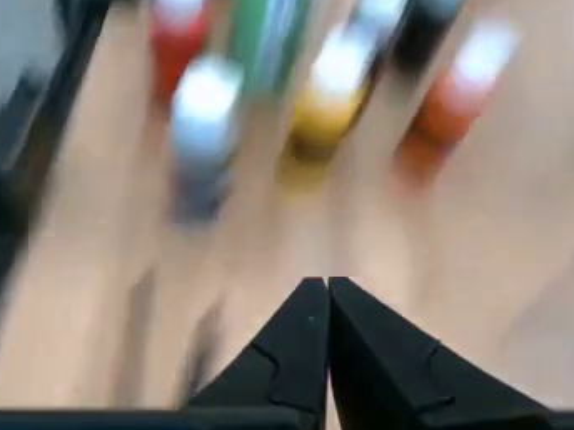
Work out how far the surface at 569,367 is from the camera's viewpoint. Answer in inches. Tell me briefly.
Relative to the camera, the surface at 569,367 sits at a depth of 12.1 in.
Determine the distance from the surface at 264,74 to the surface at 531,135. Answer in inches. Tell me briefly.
From the surface at 264,74 to the surface at 531,135 it is 8.0 in.
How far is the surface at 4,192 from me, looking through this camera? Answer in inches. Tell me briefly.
The z-distance from the camera to the surface at 4,192 is 10.2 in.
